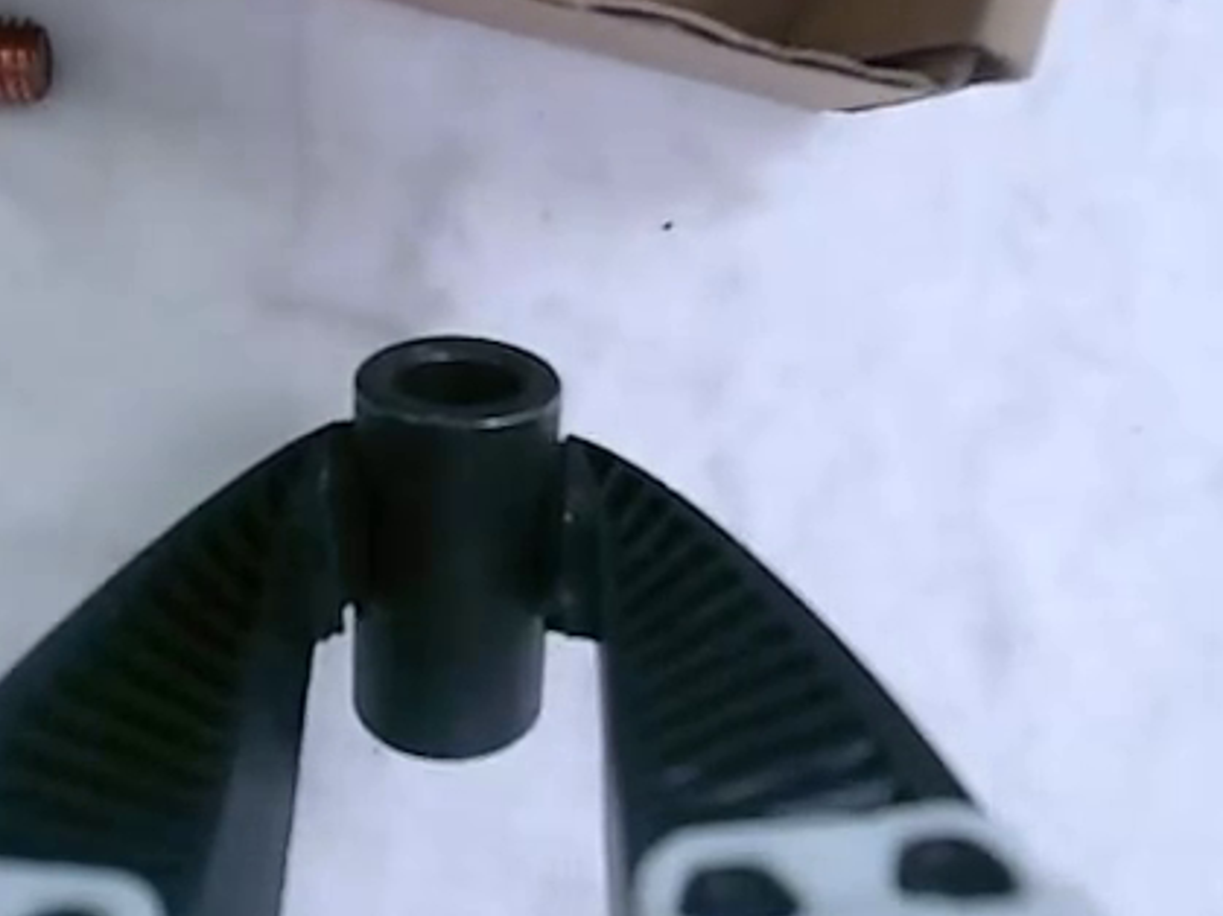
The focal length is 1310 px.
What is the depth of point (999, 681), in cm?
15.7
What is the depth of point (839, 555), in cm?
15.6
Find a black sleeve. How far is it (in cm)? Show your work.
Position in the image: (453, 558)
Endpoints: (446, 336), (446, 757)
Size in the image = 757 − 336 = 421 px
Actual size ≈ 4.1 cm
Distance = focal length × actual size ÷ size in the image = 1310 × 4.1 ÷ 421 = 12.8 cm
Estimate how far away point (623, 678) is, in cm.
9.9
